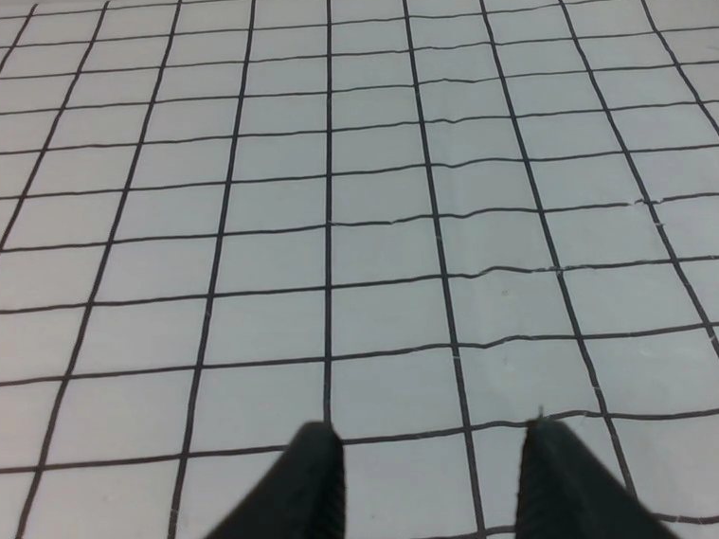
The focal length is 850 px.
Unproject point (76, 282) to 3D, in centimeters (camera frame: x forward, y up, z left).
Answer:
(36.7, -0.6, 11.8)

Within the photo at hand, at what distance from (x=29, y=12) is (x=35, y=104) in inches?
4.77

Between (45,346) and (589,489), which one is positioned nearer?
(589,489)

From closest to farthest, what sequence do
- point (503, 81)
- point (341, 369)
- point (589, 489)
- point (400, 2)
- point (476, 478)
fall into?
point (589, 489)
point (476, 478)
point (341, 369)
point (503, 81)
point (400, 2)

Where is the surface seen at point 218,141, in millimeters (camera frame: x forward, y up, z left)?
(441, 65, 72)

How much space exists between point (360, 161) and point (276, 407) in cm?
15.3

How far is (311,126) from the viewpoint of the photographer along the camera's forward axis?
1.462ft

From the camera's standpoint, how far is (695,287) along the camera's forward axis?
1.094ft

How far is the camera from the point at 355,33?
0.516 meters

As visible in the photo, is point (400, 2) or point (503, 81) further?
point (400, 2)

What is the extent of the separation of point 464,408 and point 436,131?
17.9 cm

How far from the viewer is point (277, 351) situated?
12.93 inches

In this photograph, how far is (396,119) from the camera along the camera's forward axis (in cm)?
44.4

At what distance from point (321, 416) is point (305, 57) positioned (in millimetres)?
263

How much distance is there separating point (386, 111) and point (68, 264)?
17.7cm

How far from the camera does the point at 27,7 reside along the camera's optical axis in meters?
0.574

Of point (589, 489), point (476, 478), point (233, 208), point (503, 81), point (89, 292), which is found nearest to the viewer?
point (589, 489)

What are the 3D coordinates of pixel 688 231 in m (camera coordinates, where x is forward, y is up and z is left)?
(0.359, 0.016, -0.141)

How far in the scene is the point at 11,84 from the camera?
0.498 m

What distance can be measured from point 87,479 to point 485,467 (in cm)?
13.2

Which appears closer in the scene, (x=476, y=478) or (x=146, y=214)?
(x=476, y=478)

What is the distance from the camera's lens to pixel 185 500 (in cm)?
28.2

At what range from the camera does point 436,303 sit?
0.340 meters
